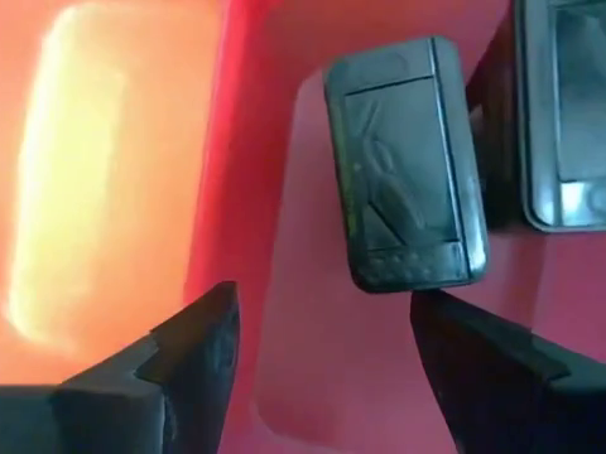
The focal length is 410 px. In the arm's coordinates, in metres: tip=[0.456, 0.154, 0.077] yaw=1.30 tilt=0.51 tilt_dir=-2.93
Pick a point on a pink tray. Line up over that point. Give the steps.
Pink tray: at (587, 290)
Going straight down, the gripper lands at: (354, 286)
Gap right in the picture ≈ 0.090 m
Gap up in the picture ≈ -0.001 m
Picture right, in the arm's axes = (cos(yaw), sin(yaw)) = (cos(1.30), sin(1.30)) = (0.267, 0.964)
Picture up, in the arm's axes = (-sin(yaw), cos(yaw)) = (-0.964, 0.267)
Move = gap right · picture right + gap up · picture up = 0.090 · (0.267, 0.964) + (-0.001) · (-0.964, 0.267) = (0.025, 0.086) m
New position = tip + move = (0.456, 0.154) + (0.025, 0.086) = (0.481, 0.240) m
Length of the move = √(0.025² + 0.086²) = 0.090 m
Lined up to begin with (within 0.02 m)? 0.090 ≥ 0.02, so no
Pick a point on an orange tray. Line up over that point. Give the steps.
Orange tray: at (109, 163)
Going straight down, the gripper lands at: (354, 286)
Gap right in the picture ≈ -0.122 m
Gap up in the picture ≈ 0.059 m
Picture right, in the arm's axes = (cos(yaw), sin(yaw)) = (cos(1.30), sin(1.30)) = (0.267, 0.964)
Picture up, in the arm's axes = (-sin(yaw), cos(yaw)) = (-0.964, 0.267)
Move = gap right · picture right + gap up · picture up = -0.122 · (0.267, 0.964) + 0.059 · (-0.964, 0.267) = (-0.089, -0.102) m
New position = tip + move = (0.456, 0.154) + (-0.089, -0.102) = (0.367, 0.052) m
Length of the move = √((-0.089)² + (-0.102)²) = 0.135 m
Lined up to begin with (within 0.02 m)? 0.135 ≥ 0.02, so no
